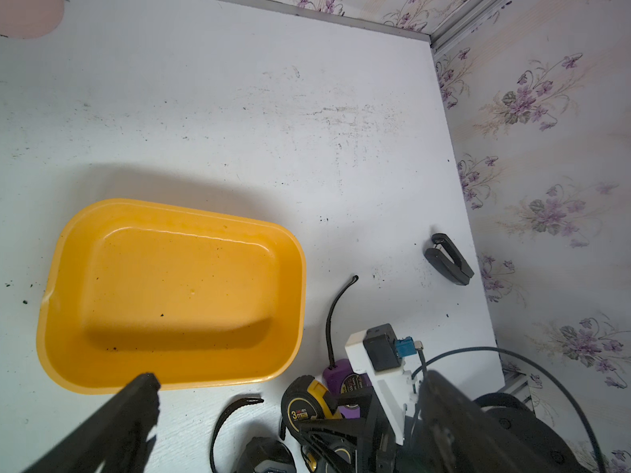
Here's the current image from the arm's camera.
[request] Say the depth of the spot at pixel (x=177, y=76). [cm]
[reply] 34cm
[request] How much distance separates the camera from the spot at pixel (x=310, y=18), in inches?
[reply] 18in
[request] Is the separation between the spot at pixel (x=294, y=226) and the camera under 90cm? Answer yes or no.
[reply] yes
